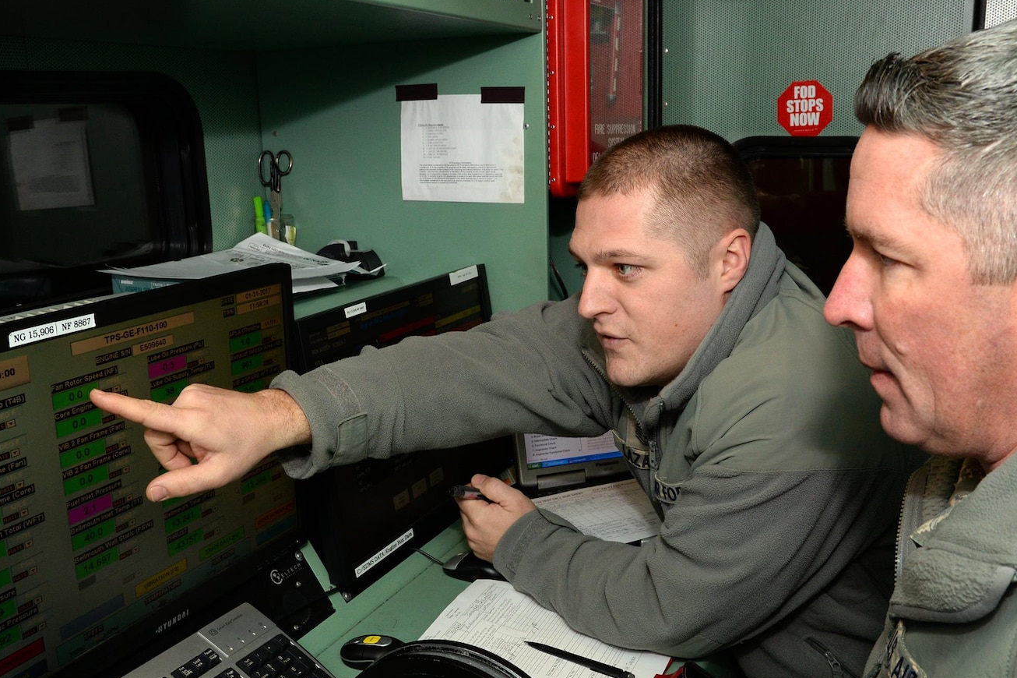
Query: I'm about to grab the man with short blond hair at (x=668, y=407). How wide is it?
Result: approximately 0.51 metres
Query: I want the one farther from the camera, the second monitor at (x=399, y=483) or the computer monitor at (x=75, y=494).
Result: the second monitor
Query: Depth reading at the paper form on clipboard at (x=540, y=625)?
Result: approximately 1.23 metres
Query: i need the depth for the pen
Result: approximately 1.17 metres
